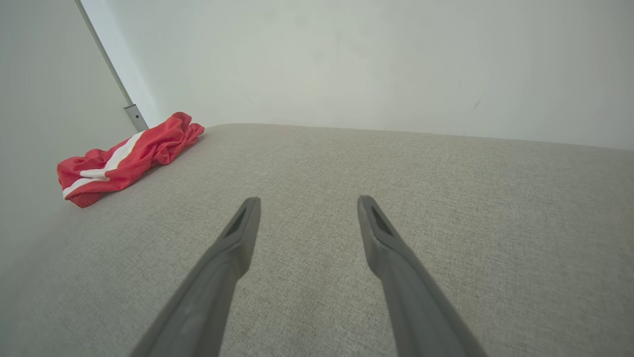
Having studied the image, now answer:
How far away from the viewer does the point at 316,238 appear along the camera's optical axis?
203mm

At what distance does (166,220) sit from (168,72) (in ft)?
2.65

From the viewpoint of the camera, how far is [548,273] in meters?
0.14

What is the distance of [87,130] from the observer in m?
0.83

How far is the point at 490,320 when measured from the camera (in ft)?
0.43

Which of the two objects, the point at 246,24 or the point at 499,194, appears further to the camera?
the point at 246,24

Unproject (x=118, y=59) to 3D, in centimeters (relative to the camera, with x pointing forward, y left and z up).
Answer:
(86.9, 74.7, 51.8)

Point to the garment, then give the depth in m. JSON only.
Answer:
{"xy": [124, 158], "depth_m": 0.387}

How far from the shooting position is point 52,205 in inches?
30.79

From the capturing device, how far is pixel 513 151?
10.78 inches

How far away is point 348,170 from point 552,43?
1.245ft

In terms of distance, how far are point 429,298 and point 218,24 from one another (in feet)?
2.60

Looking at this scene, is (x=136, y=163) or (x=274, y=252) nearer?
(x=274, y=252)

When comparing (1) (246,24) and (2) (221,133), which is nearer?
(2) (221,133)

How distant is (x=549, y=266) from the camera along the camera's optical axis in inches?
5.84

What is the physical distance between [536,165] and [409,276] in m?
0.26

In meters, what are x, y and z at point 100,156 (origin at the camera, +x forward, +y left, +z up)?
(0.412, 0.382, 0.072)

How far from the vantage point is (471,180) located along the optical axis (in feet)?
0.76
